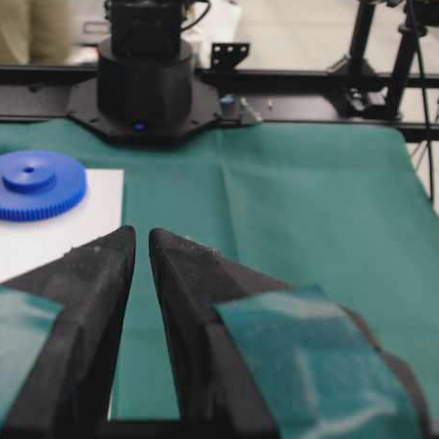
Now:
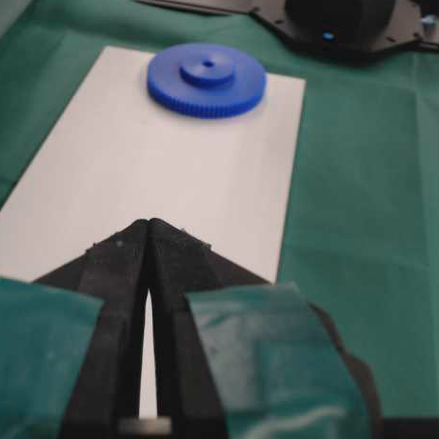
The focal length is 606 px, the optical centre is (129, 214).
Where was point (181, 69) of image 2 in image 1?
[4, 178]
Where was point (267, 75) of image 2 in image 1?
[86, 171]
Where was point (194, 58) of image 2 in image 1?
[15, 166]
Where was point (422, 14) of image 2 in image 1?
[220, 95]
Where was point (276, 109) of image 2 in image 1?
[100, 200]
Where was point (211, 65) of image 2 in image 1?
[32, 170]
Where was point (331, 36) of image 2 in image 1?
[142, 126]
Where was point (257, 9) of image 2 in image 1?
[73, 112]
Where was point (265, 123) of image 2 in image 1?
[90, 216]
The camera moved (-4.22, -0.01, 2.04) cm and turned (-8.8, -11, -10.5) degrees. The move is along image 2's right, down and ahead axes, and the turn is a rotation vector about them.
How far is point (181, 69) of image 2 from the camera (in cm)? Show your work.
In image 1: (4, 178)
Lens distortion: small
With the camera's turn undone = (4, 178) rotated by (8.8, 11, 10.5) degrees = (137, 73)
Parallax in x = 137 - 181 = -44 px
Pixels from centre = 137 - 129 = 8 px
Depth = (focal length * move right - pixels from centre * move ahead) / parallax = (606 * (-4.22) - 8 * 2.04) / (-44) = (-2557.32 - 16.32) / (-44) = -2573.64 / (-44) = 58.5 cm
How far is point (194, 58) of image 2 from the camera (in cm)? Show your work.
In image 1: (15, 166)
Lens distortion: small
With the camera's turn undone = (15, 166) rotated by (8.8, 11, 10.5) degrees = (150, 63)
Parallax in x = 150 - 194 = -44 px
Pixels from centre = 150 - 129 = 21 px
Depth = (focal length * move right - pixels from centre * move ahead) / parallax = (606 * (-4.22) - 21 * 2.04) / (-44) = (-2557.32 - 42.84) / (-44) = -2600.16 / (-44) = 59.1 cm
